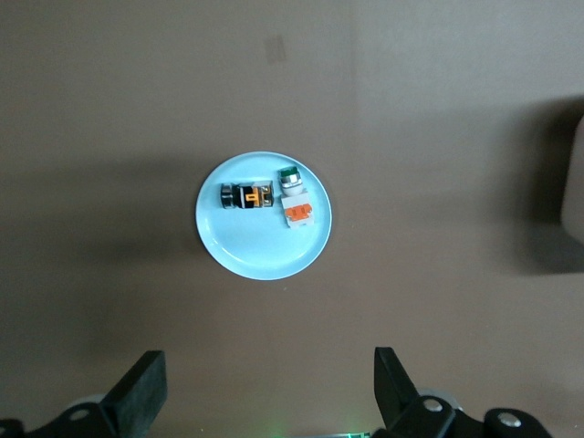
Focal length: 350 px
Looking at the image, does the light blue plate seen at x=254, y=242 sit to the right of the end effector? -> no
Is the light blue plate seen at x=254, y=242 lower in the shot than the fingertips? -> no
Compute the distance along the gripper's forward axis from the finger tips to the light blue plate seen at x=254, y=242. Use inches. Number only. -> 13.6
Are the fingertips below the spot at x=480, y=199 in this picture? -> yes
